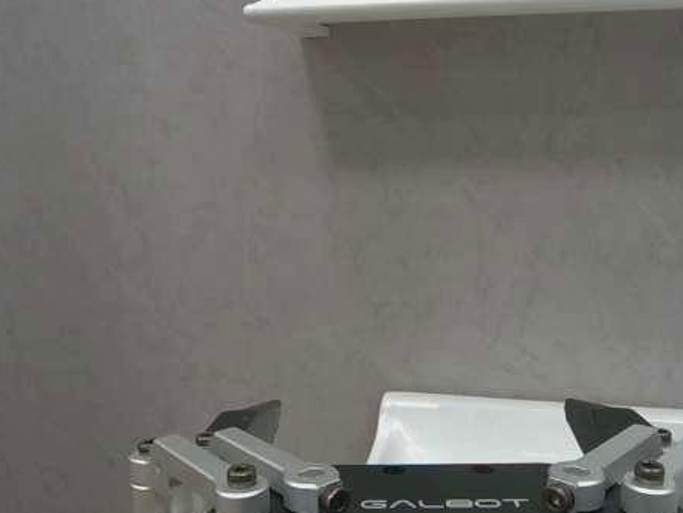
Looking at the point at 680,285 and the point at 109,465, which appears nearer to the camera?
the point at 680,285

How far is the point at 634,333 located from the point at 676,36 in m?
0.274

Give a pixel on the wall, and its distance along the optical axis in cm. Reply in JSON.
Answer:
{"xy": [425, 310], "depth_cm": 62.0}

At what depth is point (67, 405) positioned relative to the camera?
771 mm

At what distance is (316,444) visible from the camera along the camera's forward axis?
69.4 centimetres

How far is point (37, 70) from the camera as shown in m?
0.669

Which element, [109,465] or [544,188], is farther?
[109,465]

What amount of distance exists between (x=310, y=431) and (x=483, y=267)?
0.909 feet

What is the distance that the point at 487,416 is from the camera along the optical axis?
603 mm

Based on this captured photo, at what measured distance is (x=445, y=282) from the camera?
60.6cm

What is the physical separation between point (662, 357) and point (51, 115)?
2.234 feet

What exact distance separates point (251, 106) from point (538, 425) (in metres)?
0.429

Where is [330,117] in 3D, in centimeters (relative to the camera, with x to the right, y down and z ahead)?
(-0.9, -13.6, 59.7)

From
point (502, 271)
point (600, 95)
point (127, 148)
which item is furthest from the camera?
point (127, 148)

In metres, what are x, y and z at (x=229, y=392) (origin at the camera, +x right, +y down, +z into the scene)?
(-0.127, 0.157, 0.707)

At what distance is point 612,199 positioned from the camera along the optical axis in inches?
21.40

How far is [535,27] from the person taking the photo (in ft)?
1.730

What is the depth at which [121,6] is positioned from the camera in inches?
24.72
